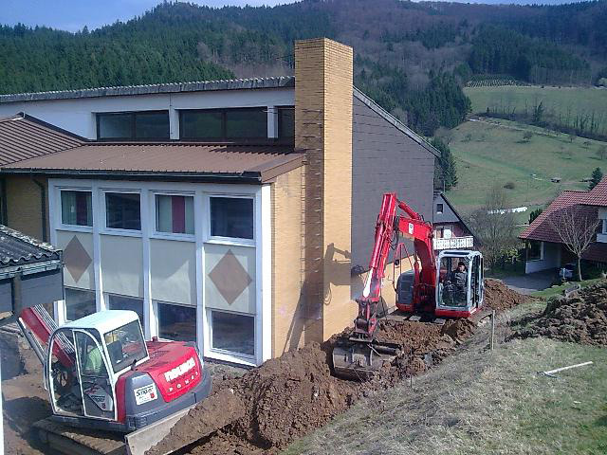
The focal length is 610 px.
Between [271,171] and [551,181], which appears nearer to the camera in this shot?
[271,171]

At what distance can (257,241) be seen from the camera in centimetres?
1505

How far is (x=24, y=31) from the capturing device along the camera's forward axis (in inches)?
2603

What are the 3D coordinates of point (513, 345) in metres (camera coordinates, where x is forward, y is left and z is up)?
(13.73, -4.77, -2.68)

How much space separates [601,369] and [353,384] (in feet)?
18.1

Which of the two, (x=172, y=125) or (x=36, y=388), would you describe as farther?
(x=172, y=125)

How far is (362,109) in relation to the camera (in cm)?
1823

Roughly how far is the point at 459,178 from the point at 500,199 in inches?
847

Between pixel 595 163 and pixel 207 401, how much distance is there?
73740mm

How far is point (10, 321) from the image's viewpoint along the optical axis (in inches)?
316

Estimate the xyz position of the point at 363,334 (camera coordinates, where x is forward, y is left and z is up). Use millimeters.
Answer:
(14836, -1476, -2616)

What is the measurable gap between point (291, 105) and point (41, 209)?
862 centimetres

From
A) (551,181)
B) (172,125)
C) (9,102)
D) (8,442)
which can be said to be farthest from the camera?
(551,181)

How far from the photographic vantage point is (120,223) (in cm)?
1745

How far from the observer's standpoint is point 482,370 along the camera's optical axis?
11914mm

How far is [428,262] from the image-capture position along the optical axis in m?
18.8

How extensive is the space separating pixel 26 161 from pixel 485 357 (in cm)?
1528

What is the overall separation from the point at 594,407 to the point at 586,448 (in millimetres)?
1561

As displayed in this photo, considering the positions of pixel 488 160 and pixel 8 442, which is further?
pixel 488 160

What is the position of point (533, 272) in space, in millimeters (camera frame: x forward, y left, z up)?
(36906, -14026, -2747)

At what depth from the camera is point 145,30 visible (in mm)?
78125

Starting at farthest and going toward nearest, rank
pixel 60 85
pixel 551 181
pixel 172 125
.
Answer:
pixel 551 181
pixel 60 85
pixel 172 125

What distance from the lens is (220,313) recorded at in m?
16.2
